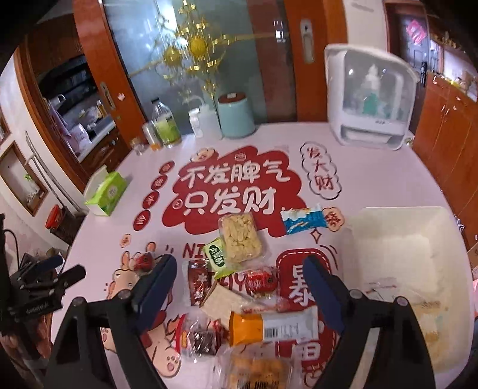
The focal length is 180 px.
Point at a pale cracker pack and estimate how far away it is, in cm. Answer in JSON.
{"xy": [242, 236], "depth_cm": 29.5}
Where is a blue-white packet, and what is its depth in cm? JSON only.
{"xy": [303, 221], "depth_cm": 30.7}
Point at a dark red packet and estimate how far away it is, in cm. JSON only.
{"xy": [197, 281], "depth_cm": 27.6}
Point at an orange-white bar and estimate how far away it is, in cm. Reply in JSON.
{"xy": [269, 327], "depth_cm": 19.8}
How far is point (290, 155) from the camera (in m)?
0.456
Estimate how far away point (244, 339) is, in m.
0.189
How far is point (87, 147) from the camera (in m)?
0.987
